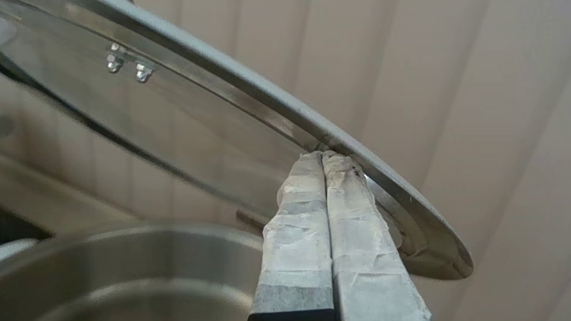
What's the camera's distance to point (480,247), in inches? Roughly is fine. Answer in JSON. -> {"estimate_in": 14}
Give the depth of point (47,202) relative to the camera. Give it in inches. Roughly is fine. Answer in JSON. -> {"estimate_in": 22}
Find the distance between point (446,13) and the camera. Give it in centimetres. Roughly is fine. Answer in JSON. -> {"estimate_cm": 30}
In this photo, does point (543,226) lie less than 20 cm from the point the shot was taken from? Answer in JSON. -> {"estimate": false}
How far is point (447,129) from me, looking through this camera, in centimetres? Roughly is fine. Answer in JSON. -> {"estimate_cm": 33}
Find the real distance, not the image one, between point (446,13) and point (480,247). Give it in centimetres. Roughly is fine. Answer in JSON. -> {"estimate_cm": 21}
